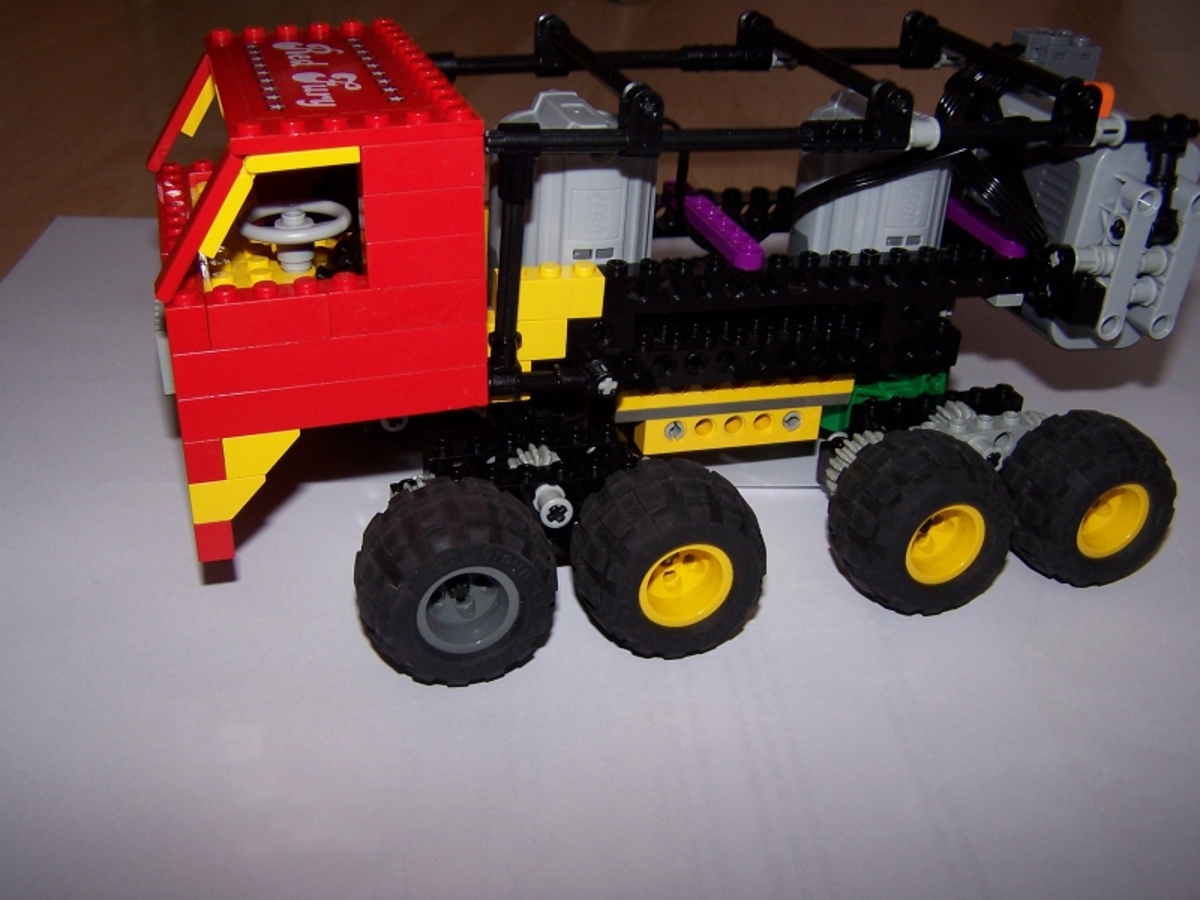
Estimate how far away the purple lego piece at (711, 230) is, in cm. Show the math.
Edge pixels: (668, 180), (760, 268)
True size: about 3.2 cm
Size in pixels = sqrt((760 - 668)^2 + (268 - 180)^2) = 127 px
Focal length: about 1320 px
Depth = focal length * true size / size in pixels = 1320 * 3.2 / 127 = 33.3 cm
